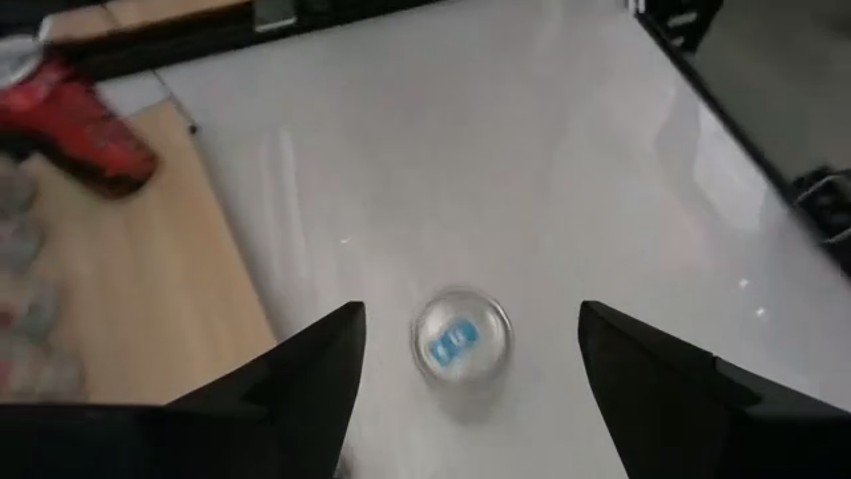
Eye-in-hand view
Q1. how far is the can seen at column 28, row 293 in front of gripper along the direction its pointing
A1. Roughly 0.178 meters.

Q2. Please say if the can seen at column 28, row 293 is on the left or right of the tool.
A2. Confirmed: left.

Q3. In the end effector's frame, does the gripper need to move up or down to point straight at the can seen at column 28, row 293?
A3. It's down.

